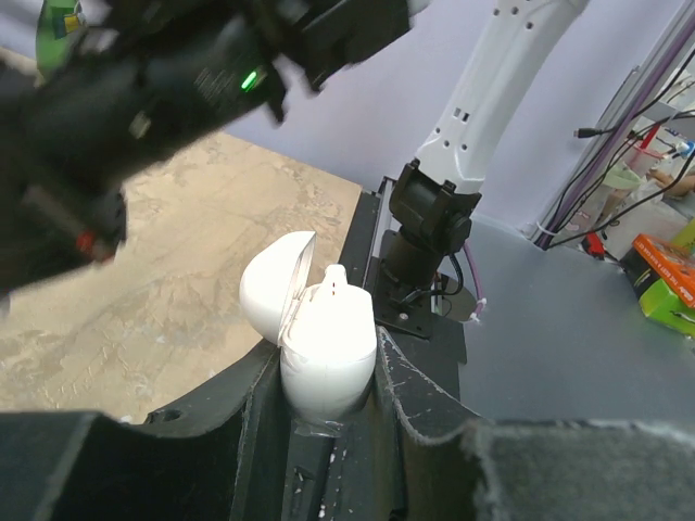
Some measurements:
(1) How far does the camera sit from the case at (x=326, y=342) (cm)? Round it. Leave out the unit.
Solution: 10
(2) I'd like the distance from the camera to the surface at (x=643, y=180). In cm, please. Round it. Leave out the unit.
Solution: 78
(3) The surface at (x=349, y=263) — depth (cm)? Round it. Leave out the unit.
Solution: 54
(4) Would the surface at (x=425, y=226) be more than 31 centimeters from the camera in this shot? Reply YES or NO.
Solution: YES
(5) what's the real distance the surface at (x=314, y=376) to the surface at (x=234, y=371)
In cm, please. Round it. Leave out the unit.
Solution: 2
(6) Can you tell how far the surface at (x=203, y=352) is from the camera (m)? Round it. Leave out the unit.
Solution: 0.36
